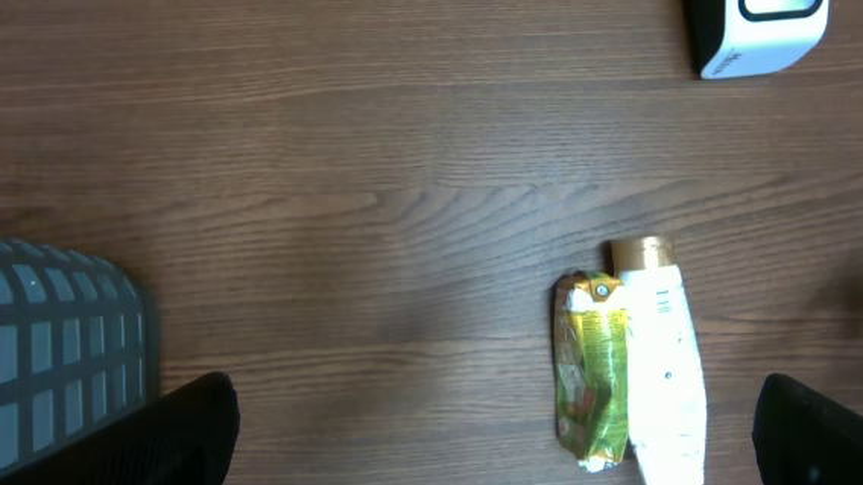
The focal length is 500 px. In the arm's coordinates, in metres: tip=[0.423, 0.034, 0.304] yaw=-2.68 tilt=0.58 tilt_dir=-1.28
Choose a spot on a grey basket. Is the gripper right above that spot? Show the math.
Grey basket: at (79, 338)
Spot straight below the gripper: (444, 310)
Offset right in the image ≈ -0.212 m
Offset up in the image ≈ -0.012 m
Image right, in the arm's axes = (cos(yaw), sin(yaw)) = (cos(-2.68), sin(-2.68)) = (-0.895, -0.445)
Image up, in the arm's axes = (-sin(yaw), cos(yaw)) = (0.445, -0.895)
Move = offset right * image right + offset up * image up = -0.212 * (-0.895, -0.445) + (-0.012) * (0.445, -0.895) = (0.184, 0.105) m
New position = tip + move = (0.423, 0.034) + (0.184, 0.105) = (0.607, 0.139) m
Distance to move = sqrt(0.184^2 + 0.105^2) = 0.212 m
Lined up (within 0.02 m)? 0.212 >= 0.02, so no
